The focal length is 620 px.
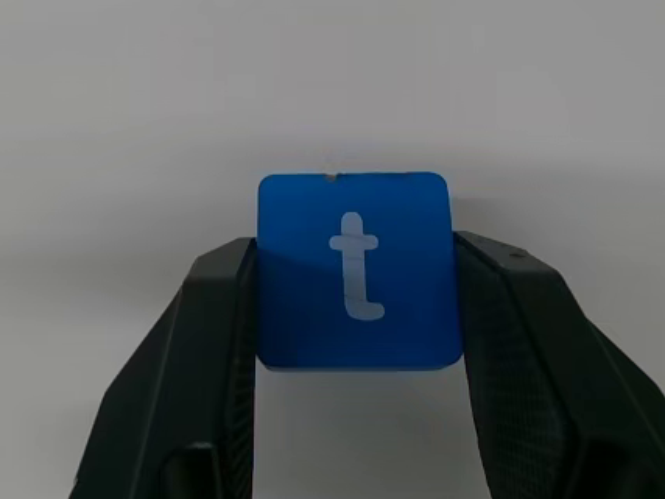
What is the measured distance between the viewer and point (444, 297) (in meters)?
0.10

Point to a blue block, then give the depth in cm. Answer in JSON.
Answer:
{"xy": [354, 268], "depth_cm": 9.5}

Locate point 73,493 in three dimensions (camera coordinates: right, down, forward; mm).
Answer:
(-25, 23, 59)

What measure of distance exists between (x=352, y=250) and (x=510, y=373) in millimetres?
31

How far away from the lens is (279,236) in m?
0.10

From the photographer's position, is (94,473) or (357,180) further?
(357,180)

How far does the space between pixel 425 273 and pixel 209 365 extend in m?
0.04

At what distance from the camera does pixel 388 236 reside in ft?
0.32

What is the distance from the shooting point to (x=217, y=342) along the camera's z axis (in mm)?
69

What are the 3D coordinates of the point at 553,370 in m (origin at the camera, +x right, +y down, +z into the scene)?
(0.023, 0.012, 0.066)

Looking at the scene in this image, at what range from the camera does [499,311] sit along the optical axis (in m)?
0.08

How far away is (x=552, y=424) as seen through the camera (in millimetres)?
64

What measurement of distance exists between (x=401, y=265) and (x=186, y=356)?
0.04 m

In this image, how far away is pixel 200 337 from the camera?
6.9cm

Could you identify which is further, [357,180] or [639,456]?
[357,180]

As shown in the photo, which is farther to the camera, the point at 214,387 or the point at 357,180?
the point at 357,180

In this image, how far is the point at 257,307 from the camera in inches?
3.61
